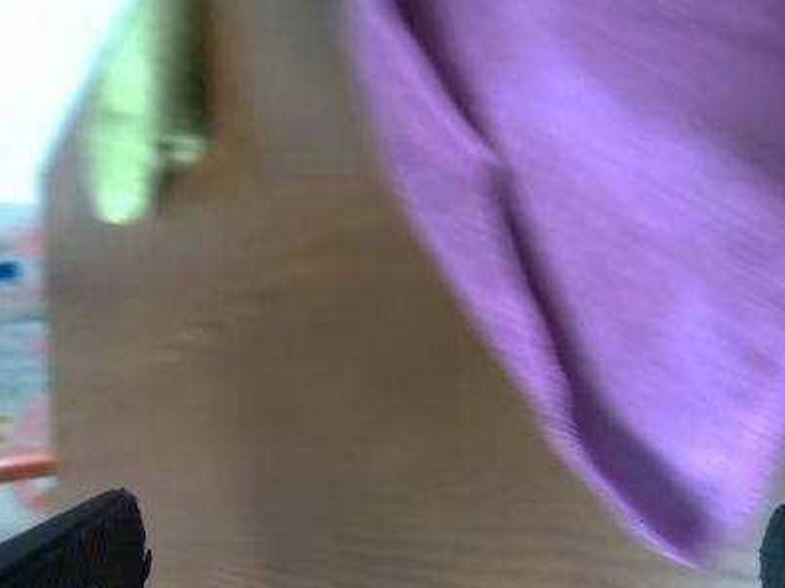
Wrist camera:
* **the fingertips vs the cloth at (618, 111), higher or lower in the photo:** lower
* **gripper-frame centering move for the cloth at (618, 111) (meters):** right by 0.05; up by 0.05
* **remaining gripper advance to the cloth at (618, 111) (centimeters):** 14
